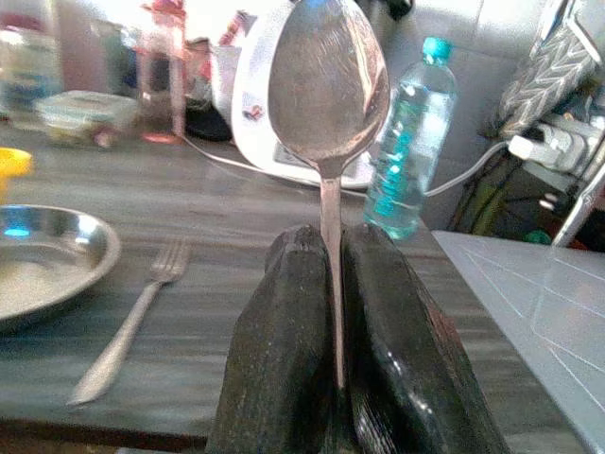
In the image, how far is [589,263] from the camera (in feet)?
1.705

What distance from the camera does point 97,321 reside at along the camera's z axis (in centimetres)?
26.5

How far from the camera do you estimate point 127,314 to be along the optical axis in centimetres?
27.5

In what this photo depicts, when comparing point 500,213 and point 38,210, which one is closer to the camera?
point 38,210

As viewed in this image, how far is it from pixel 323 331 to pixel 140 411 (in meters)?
0.205

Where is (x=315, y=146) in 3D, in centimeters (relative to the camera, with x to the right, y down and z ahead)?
(0.4, -2.3, 11.7)

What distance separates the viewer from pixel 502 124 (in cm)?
70.3

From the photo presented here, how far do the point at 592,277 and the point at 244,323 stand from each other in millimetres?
561

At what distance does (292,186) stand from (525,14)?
0.590m

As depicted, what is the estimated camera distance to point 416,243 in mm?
477

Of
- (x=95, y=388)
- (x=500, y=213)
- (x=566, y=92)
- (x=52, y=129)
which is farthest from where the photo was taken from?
(x=500, y=213)

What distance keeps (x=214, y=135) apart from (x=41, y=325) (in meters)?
0.515

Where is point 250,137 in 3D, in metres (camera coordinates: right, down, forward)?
(-0.081, -0.127, 0.584)

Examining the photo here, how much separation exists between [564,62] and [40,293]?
777 millimetres

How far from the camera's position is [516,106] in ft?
2.228

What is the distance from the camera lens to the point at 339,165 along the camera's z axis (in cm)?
11.5

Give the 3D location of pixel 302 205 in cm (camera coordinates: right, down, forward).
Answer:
(-0.1, -2.1, 52.2)

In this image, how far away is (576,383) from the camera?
0.961 feet

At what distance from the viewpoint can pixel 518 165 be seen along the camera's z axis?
0.691 metres

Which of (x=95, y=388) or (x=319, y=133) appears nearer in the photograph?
(x=319, y=133)

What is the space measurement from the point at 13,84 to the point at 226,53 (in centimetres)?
35.0

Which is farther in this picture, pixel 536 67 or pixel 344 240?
pixel 536 67

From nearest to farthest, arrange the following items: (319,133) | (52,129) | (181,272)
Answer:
1. (319,133)
2. (181,272)
3. (52,129)
